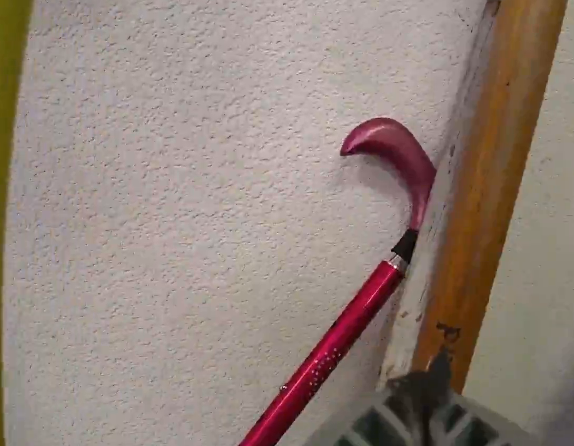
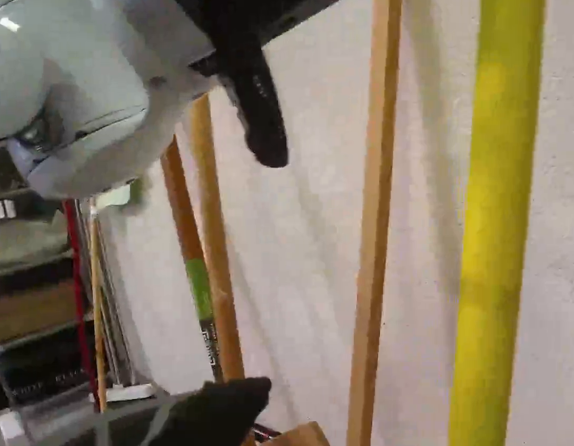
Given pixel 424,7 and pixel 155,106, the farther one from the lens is pixel 424,7.
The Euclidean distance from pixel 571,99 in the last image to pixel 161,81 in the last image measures 303 millimetres.
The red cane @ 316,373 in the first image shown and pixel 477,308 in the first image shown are 108 millimetres apart.
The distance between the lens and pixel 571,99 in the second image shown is 362 millimetres.
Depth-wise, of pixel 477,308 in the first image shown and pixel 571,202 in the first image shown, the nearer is pixel 477,308 in the first image shown.
